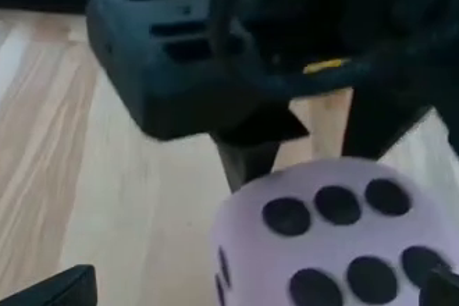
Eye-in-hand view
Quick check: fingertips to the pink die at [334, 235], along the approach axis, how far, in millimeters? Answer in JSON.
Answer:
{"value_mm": 43}
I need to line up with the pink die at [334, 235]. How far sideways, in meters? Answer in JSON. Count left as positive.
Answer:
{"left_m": -0.027}
